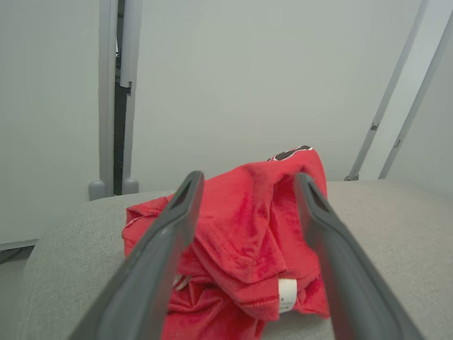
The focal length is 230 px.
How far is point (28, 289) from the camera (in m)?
0.24
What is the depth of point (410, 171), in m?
1.06
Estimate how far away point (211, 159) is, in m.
0.76
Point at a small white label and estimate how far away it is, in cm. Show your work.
Location: (287, 295)
Opposite edges: (287, 278), (287, 311)
Span in the image = 311 - 278 = 33 px
True span ≈ 2.7 cm
Depth = focal length * true span / span in the image = 230 * 2.7 / 33 = 18.8 cm
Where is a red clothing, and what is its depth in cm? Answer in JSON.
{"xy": [239, 235], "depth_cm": 18.1}
